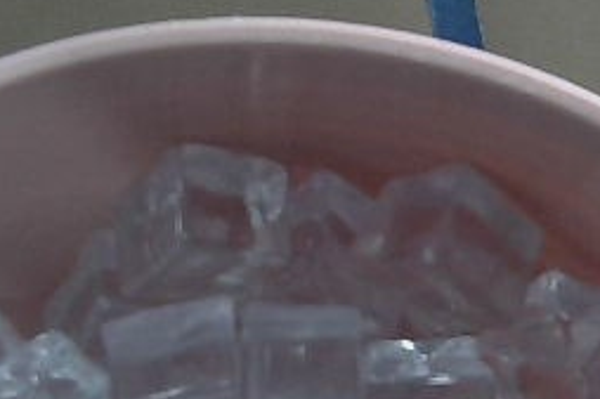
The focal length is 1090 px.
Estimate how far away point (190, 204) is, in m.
0.189
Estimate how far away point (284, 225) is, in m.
0.191
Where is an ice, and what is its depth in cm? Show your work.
Pixel: (171, 352)
Edge pixels: (112, 376), (239, 358)
Apparent size = sqrt((239 - 112)**2 + (376 - 358)**2) = 128 px
Actual size ~ 2.1 cm
Depth = focal length * actual size / apparent size = 1090 * 2.1 / 128 = 17.9 cm
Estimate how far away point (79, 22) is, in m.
0.243
